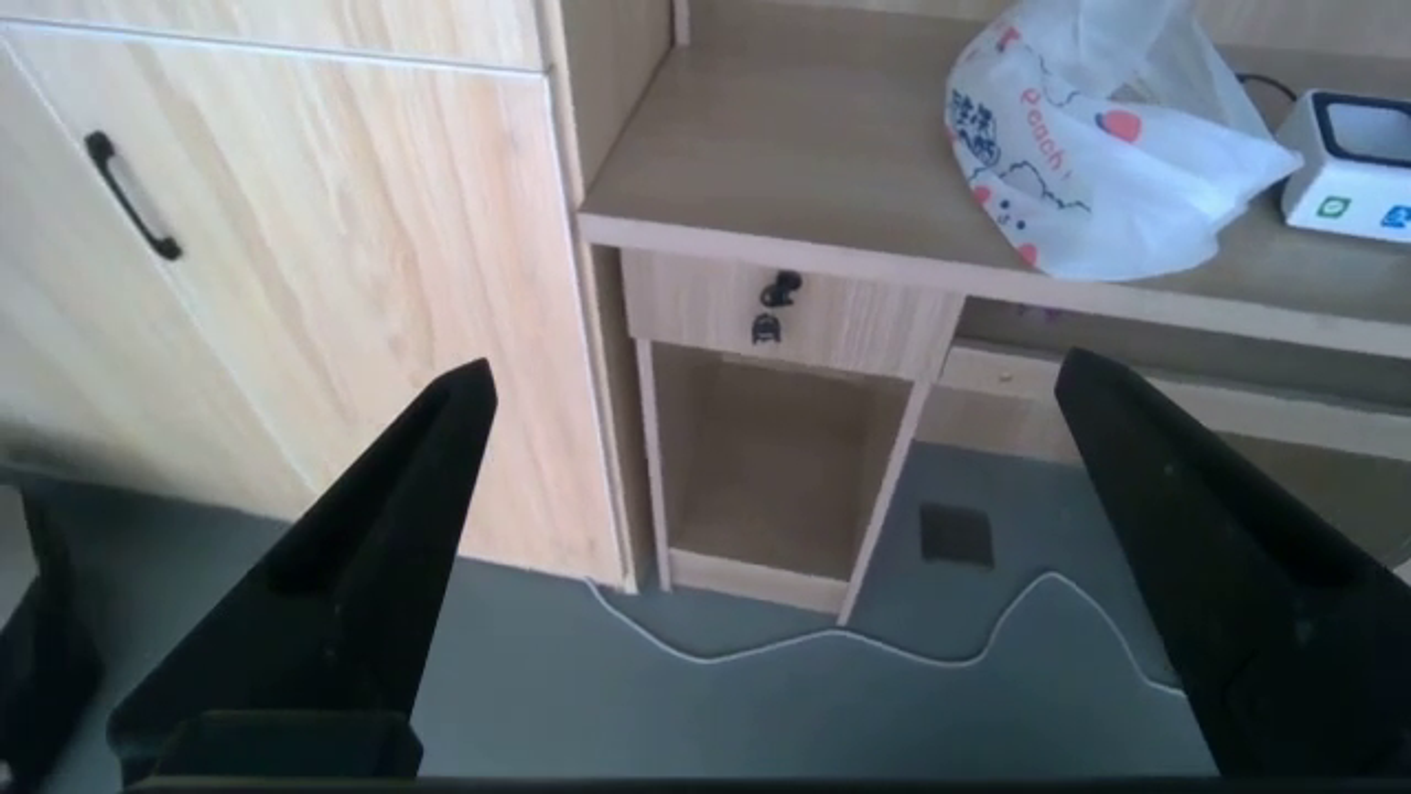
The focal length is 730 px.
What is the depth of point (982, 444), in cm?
125.3
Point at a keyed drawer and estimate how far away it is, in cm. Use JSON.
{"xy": [841, 323], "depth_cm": 62.2}
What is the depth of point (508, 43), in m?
0.482
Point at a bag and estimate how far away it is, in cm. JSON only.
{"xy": [1110, 179], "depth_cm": 49.7}
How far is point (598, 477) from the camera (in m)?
0.833
